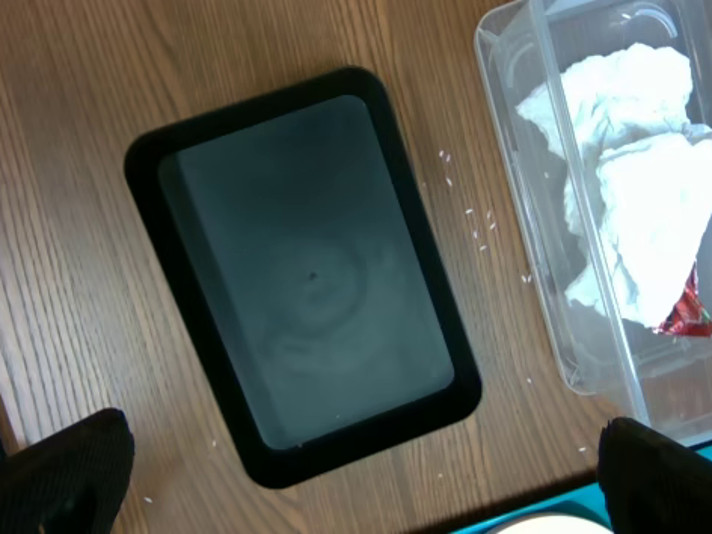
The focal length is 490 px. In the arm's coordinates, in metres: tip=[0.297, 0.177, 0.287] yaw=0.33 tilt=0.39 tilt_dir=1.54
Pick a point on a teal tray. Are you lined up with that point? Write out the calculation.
Teal tray: pixel (580, 503)
Spot straight below the gripper: (313, 272)
Gap right in the image ≈ 0.232 m
Gap up in the image ≈ -0.205 m
Image right, in the arm's axes = (cos(yaw), sin(yaw)) = (cos(0.33), sin(0.33)) = (0.946, 0.324)
Image up, in the arm's axes = (-sin(yaw), cos(yaw)) = (-0.324, 0.946)
Move = gap right × image right + gap up × image up = 0.232 × (0.946, 0.324) + (-0.205) × (-0.324, 0.946) = (0.286, -0.119) m
New position = tip + move = (0.297, 0.177) + (0.286, -0.119) = (0.583, 0.058) m
Length of the move = √(0.286² + (-0.119)²) = 0.310 m
Lined up (within 0.02 m)? 0.310 ≥ 0.02, so no
